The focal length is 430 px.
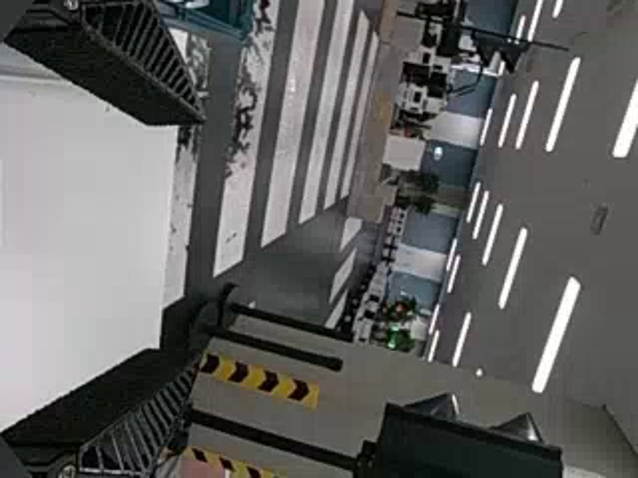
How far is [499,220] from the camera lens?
8.09 metres

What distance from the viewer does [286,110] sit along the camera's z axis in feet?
10.41

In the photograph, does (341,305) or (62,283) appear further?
(341,305)

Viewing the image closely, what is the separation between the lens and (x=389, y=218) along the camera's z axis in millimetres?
15082

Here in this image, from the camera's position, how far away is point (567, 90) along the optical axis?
216.71 inches

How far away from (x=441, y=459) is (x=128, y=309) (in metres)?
1.48

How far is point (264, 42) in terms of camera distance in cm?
257.5

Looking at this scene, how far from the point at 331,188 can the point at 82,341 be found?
4877 mm

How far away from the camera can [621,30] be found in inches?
164.05

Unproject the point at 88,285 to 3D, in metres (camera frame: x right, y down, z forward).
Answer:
(-0.277, 0.057, 0.548)

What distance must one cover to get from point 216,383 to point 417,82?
7.72 m

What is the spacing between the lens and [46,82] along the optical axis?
416mm

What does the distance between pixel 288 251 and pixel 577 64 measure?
4594 millimetres

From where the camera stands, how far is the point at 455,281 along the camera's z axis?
457.19 inches

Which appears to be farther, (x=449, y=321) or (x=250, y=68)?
(x=449, y=321)

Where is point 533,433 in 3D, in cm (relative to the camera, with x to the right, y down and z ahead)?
(91.1, 83.0, 175.6)

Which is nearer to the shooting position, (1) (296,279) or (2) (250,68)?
(2) (250,68)

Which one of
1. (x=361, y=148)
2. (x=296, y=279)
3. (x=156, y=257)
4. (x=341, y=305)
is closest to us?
(x=156, y=257)

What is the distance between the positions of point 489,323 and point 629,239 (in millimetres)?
4090

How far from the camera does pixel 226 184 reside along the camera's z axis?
8.418 ft

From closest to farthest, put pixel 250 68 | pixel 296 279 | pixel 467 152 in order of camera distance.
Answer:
pixel 250 68
pixel 296 279
pixel 467 152

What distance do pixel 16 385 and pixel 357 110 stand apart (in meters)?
5.63

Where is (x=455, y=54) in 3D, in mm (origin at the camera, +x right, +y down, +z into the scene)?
(2971, -4020, 9122)
